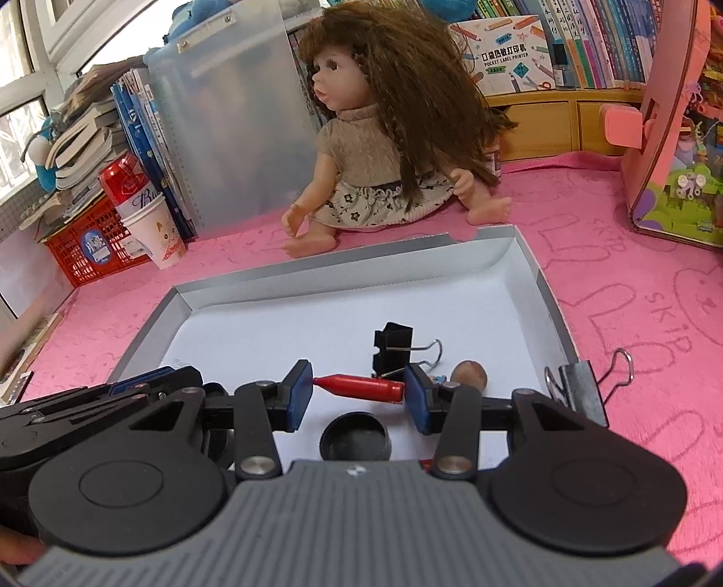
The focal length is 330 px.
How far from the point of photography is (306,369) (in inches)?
4.92

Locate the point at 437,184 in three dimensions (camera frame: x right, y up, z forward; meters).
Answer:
(0.077, 0.099, 0.306)

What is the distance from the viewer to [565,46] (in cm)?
26.8

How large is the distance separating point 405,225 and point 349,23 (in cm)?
19.8

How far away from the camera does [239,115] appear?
0.389m

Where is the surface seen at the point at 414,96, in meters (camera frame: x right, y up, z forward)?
(0.047, 0.155, 0.241)

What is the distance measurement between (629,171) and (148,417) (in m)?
0.372

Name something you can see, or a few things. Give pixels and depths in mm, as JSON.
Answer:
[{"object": "silver binder clip", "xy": [580, 389], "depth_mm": 109}, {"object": "black round cap", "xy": [354, 440], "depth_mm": 151}, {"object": "black binder clip", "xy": [393, 350], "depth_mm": 168}]

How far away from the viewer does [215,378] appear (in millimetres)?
225

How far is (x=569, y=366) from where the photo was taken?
0.390 feet

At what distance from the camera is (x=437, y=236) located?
9.05 inches

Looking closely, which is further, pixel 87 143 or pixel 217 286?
pixel 87 143

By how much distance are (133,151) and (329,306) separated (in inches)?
17.00

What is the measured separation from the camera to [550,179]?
1.052ft

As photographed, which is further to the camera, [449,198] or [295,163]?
[295,163]

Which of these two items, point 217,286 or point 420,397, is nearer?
point 420,397

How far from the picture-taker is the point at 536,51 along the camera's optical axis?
28.1cm

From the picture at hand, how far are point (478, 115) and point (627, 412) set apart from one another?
0.257 metres
